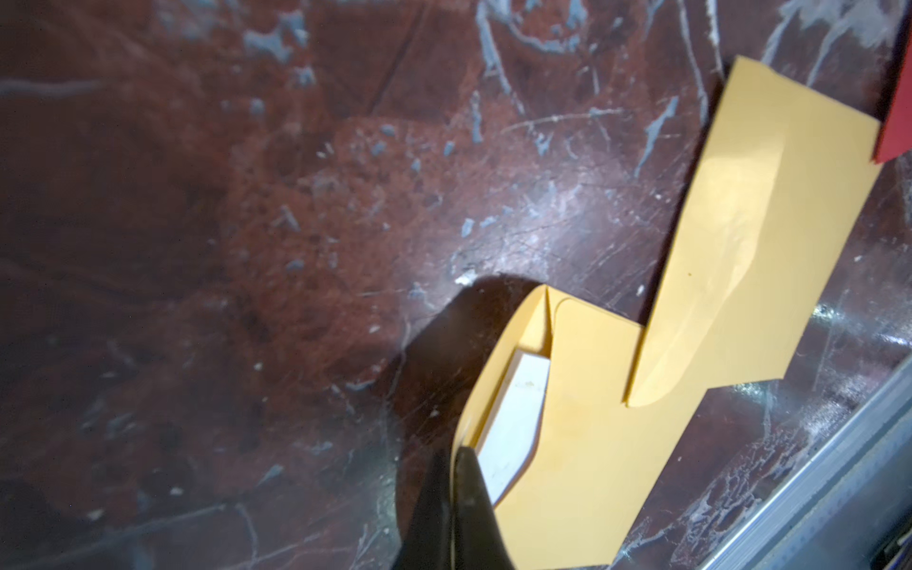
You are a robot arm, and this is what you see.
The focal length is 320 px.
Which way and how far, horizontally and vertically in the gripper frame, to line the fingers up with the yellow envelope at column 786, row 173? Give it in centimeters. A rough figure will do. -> Right 12 cm, up 7 cm.
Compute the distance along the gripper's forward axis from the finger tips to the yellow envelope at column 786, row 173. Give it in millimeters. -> 56 mm.
